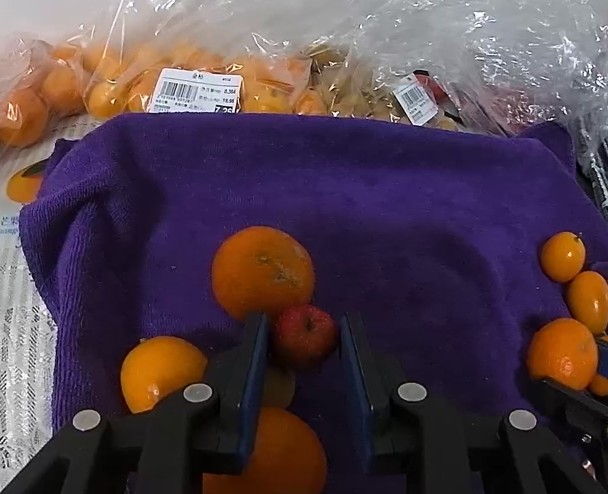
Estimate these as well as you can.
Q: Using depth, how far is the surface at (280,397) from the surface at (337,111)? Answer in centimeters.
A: 19.1 centimeters
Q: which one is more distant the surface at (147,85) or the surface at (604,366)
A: the surface at (147,85)
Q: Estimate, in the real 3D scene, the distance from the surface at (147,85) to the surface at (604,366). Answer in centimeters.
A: 31.8 centimeters
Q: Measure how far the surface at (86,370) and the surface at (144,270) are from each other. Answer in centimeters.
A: 6.4 centimeters
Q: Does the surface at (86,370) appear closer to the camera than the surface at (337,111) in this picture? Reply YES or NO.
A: YES
